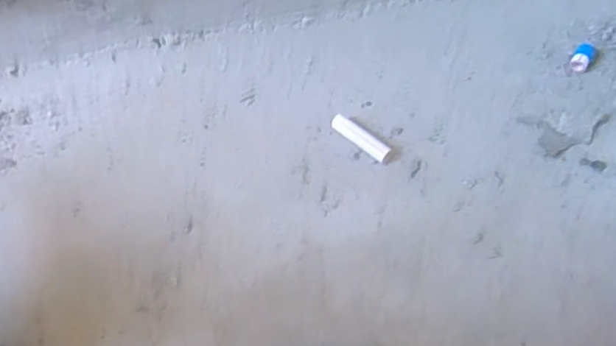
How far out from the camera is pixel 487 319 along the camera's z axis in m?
0.55

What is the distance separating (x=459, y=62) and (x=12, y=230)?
1.897 ft

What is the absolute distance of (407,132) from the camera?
2.253ft

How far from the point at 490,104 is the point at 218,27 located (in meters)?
0.35

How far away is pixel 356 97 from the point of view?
720 mm

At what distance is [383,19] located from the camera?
2.436 ft

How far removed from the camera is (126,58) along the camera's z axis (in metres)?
0.74

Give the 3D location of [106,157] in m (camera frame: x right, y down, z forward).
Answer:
(-0.246, -0.018, 0.696)

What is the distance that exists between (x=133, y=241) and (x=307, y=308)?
21.3 centimetres

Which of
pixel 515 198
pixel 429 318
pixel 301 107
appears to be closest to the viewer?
pixel 429 318

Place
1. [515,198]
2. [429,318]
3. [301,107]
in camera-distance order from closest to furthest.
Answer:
[429,318], [515,198], [301,107]

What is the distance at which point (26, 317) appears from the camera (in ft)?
1.96

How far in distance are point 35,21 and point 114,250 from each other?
29.7 cm

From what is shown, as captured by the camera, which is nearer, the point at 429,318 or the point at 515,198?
the point at 429,318

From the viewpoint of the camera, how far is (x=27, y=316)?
59.7cm

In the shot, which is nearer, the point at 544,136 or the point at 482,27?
the point at 544,136

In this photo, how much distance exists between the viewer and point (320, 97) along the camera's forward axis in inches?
28.40

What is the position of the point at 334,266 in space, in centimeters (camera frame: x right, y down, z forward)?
(2.7, 9.8, 59.6)

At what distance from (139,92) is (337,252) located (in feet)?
1.13

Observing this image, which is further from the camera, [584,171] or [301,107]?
[301,107]

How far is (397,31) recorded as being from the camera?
2.433 ft

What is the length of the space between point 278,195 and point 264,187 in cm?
2.0

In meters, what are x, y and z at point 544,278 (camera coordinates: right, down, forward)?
(0.235, 0.105, 0.567)
